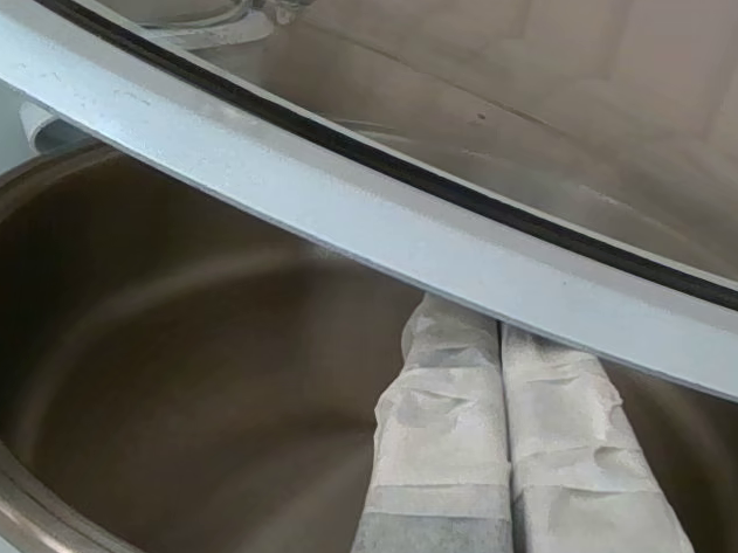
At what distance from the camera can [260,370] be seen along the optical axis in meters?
0.381

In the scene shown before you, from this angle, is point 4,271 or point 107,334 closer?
point 4,271

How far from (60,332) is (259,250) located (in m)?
0.118

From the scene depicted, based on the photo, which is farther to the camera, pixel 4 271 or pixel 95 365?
pixel 95 365

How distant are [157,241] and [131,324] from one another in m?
0.042

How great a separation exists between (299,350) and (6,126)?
21.9cm

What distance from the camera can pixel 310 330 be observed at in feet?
1.309

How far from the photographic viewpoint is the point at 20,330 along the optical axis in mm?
292

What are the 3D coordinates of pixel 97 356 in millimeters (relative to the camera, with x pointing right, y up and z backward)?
(-117, -35, -335)

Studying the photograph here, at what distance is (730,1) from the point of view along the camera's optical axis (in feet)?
1.315

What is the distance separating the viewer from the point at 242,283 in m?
0.400

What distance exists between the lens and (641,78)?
449 mm

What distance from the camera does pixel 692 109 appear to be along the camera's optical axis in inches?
16.70

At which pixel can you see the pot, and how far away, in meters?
[149,353], 0.357 meters

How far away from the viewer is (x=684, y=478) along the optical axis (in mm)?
306

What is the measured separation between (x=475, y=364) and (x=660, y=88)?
0.391m

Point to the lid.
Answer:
(383,201)

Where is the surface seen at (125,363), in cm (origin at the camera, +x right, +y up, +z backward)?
(-10.8, -3.9, -34.4)
